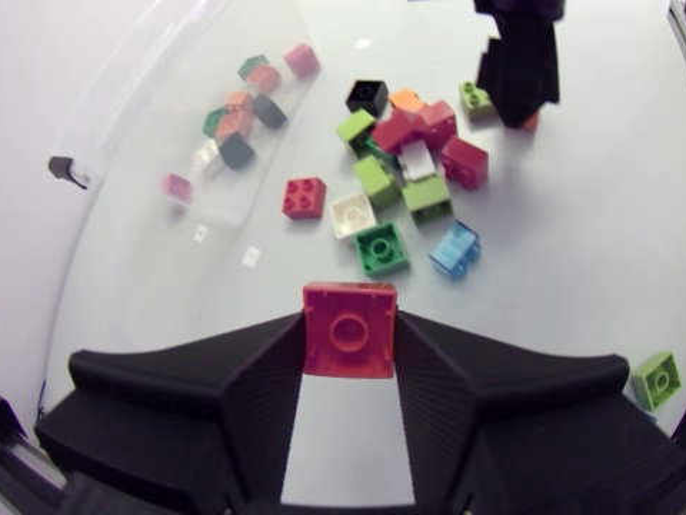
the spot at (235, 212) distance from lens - 29.4 centimetres
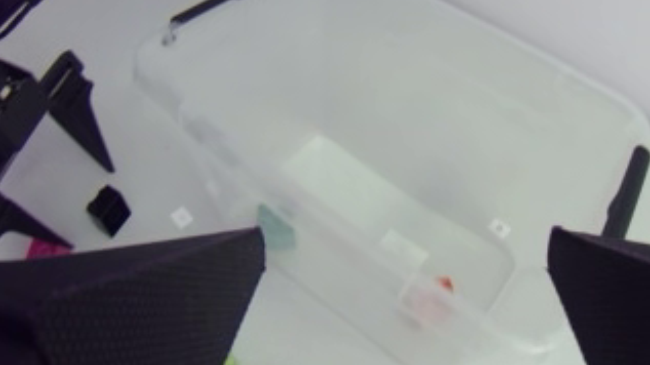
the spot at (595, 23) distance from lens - 47.1 centimetres
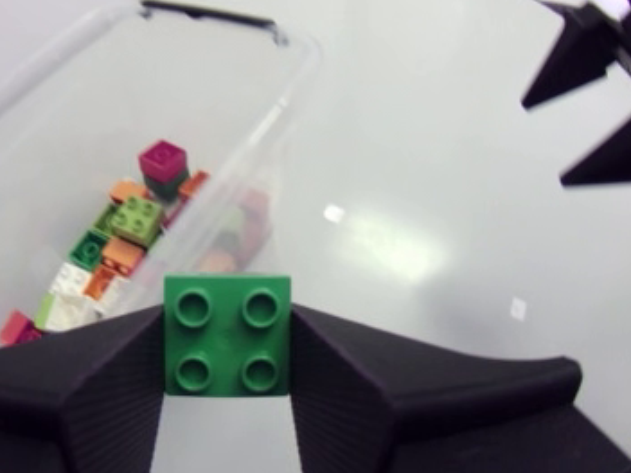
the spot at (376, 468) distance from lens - 4.7 centimetres
